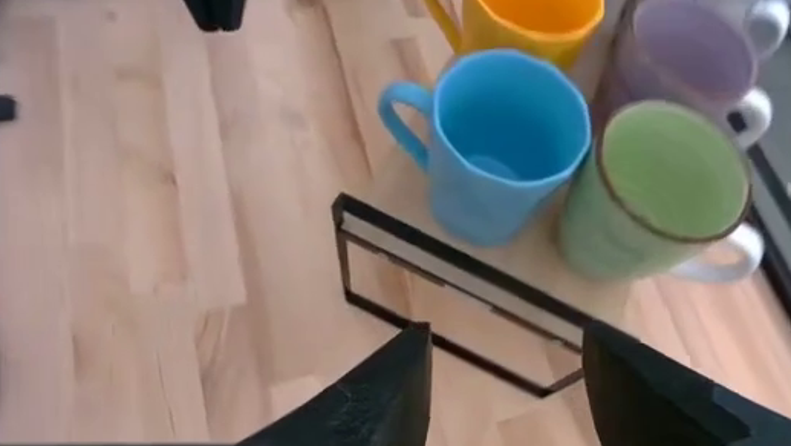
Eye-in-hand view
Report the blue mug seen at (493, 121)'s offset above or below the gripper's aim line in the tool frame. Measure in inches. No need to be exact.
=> 1 up
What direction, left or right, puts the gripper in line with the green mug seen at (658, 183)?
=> right
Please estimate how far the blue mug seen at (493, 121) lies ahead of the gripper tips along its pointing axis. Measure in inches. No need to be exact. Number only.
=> 9
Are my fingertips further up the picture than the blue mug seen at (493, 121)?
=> No
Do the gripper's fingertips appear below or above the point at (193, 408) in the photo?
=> Above
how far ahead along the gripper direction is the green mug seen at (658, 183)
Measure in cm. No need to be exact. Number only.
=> 20
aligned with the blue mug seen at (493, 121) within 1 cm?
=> No
